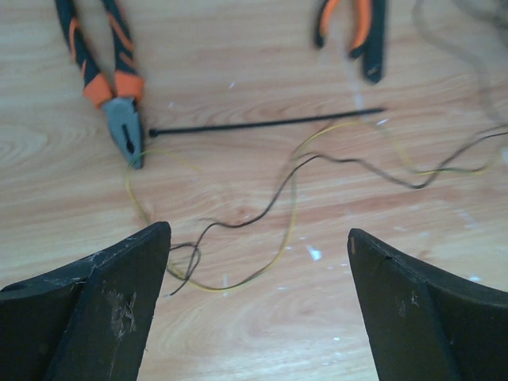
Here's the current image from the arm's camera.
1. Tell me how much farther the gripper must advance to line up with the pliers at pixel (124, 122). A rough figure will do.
15 centimetres.
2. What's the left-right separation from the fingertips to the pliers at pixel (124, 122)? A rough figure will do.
Left: 13 centimetres.
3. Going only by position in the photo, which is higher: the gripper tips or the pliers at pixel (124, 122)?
The pliers at pixel (124, 122).
